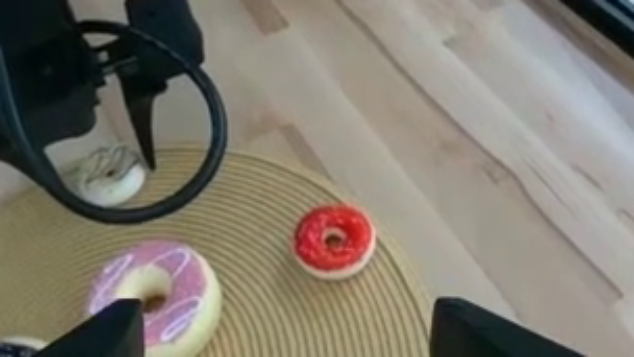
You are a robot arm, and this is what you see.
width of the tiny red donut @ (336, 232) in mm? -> about 47 mm
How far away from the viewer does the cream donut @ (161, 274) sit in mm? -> about 407 mm
